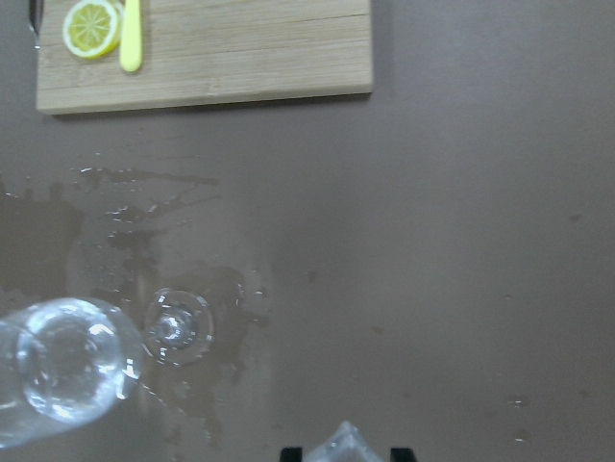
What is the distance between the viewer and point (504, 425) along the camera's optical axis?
36.0cm

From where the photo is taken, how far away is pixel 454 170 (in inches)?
14.96

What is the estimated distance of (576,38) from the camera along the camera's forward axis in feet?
1.21

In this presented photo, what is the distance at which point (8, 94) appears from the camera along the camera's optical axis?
1.526ft

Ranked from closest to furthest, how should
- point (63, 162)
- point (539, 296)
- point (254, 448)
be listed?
point (539, 296), point (254, 448), point (63, 162)

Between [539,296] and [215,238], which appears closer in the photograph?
[539,296]

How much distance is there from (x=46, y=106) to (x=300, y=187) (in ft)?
0.87

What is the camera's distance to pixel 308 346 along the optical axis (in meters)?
0.39

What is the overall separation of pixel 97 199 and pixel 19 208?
8.9 centimetres

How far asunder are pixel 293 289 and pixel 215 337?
0.279ft

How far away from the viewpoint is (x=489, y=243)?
37.1 cm

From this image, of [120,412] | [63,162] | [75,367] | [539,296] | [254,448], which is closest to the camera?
[75,367]

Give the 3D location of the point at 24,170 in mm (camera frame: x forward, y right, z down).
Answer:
(455, -292, -60)

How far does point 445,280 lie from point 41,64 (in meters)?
0.44

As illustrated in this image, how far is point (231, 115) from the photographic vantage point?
41.8 cm

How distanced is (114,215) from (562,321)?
16.16 inches

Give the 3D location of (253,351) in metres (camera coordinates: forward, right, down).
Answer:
(0.399, -0.050, 0.110)

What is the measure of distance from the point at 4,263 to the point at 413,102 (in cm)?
43.3

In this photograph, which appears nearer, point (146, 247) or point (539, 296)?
point (539, 296)

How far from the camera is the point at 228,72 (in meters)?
0.40

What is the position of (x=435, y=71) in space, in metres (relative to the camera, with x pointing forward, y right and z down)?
(0.388, 0.111, -0.138)

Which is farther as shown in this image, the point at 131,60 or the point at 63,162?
the point at 63,162

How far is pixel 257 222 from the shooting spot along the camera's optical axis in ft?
1.33
